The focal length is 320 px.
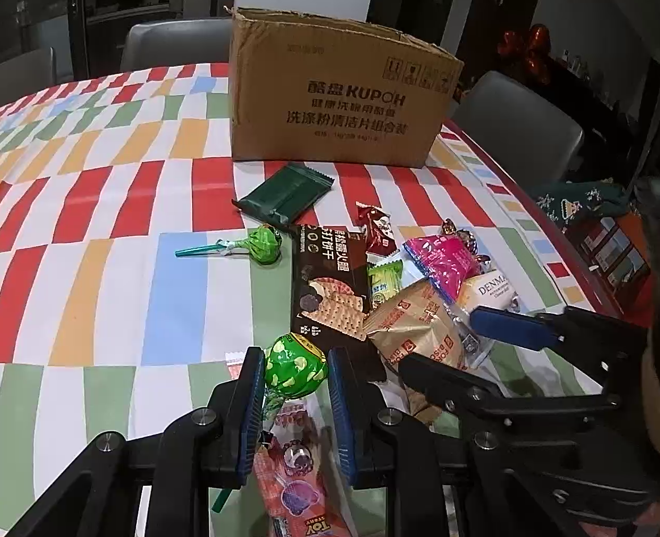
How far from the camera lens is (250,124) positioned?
0.908 ft

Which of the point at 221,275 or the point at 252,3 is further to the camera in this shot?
the point at 252,3

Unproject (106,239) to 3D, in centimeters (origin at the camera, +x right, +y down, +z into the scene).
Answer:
(-17.6, -2.4, 20.9)

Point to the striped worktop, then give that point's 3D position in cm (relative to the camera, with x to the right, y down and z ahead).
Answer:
[38, 286], at (-21.5, 1.2, 16.6)

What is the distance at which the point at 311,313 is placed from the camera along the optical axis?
0.621 feet

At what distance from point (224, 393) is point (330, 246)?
15.4 cm

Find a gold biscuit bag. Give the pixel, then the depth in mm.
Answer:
(415, 325), 170 mm

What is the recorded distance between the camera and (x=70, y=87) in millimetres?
439

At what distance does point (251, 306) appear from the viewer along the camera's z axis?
20.2 cm

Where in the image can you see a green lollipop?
(295, 371)

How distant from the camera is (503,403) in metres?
0.095

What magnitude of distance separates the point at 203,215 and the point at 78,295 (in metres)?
0.120

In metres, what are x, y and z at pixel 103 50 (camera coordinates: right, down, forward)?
(-2.183, -2.230, 2.049)

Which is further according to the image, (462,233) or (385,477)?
(462,233)

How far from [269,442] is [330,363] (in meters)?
0.063

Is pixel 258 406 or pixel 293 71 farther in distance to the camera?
pixel 293 71

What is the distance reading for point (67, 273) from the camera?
18.0 cm

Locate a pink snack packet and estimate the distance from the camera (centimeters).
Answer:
(302, 500), 12.3 centimeters

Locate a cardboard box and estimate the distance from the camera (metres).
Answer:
(336, 96), 0.275 metres

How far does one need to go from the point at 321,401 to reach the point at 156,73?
2.199 ft

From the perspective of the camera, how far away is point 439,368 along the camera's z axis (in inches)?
5.00

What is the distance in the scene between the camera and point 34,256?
18.0 cm
